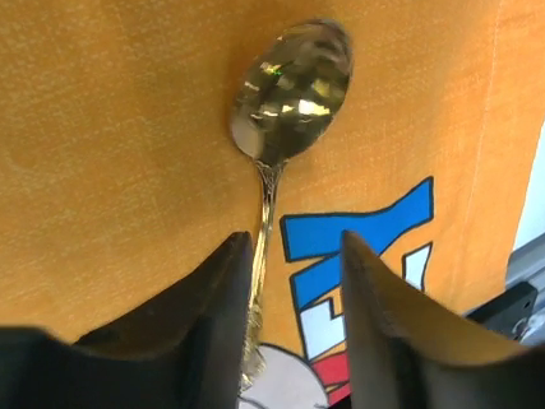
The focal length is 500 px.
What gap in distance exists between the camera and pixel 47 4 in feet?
0.343

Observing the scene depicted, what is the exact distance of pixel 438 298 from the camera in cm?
27.9

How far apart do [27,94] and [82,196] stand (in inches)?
1.26

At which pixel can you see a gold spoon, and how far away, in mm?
(290,107), 137 mm

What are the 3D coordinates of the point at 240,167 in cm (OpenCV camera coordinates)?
(-1.0, -1.2, 15.7)

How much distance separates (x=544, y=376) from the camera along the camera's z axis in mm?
32

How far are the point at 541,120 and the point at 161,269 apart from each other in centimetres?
18.7

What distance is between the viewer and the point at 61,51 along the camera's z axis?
0.111 m

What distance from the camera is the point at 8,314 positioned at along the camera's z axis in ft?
0.478

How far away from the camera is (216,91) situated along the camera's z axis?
5.37 inches

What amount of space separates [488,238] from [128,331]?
239 millimetres

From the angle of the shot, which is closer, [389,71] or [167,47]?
[167,47]

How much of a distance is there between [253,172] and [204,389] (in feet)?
0.303

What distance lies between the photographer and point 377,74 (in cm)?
16.0

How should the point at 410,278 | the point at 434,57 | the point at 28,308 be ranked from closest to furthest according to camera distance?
the point at 28,308
the point at 434,57
the point at 410,278

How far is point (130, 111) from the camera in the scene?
0.128 meters

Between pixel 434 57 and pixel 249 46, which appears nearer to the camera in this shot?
pixel 249 46

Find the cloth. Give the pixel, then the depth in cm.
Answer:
(67, 61), 11.3 cm

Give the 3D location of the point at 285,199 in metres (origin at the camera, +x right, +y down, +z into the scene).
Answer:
(0.005, -0.002, 0.175)
